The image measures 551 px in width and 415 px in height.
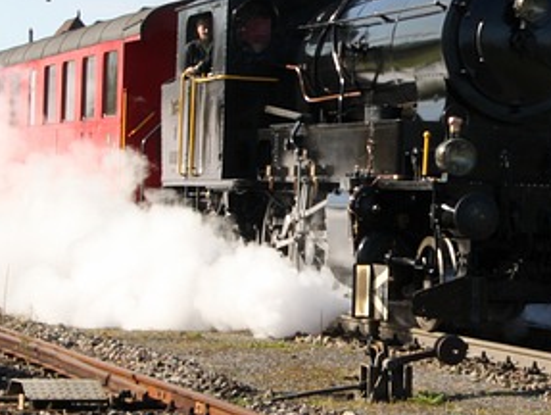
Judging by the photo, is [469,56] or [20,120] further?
[20,120]

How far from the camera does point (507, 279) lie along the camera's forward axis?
40.6ft

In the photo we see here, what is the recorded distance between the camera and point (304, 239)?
14316mm

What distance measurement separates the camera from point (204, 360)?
13106 millimetres

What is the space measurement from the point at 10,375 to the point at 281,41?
5214 millimetres

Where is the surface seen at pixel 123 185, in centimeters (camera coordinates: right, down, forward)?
(-187, -28, 1828)

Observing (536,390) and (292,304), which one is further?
(292,304)

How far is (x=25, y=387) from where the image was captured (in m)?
10.5

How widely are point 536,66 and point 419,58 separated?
1018 millimetres

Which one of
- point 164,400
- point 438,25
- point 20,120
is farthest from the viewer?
point 20,120

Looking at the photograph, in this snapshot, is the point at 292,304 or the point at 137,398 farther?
the point at 292,304

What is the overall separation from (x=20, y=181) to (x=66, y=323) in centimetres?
581

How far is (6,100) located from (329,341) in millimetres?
10810

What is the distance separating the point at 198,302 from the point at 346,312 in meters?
2.17

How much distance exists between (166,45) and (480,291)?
298 inches

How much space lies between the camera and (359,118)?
14.2m

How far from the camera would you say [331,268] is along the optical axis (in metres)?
13.3

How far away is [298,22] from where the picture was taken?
15804 millimetres

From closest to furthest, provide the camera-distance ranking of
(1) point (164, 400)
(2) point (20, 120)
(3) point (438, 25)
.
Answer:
(1) point (164, 400), (3) point (438, 25), (2) point (20, 120)

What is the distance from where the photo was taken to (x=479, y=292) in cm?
1175

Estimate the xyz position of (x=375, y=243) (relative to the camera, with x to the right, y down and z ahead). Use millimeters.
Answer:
(832, 295, 12276)

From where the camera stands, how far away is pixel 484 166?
1238 cm

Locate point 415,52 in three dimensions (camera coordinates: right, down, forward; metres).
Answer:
(1.23, -1.36, 12.85)
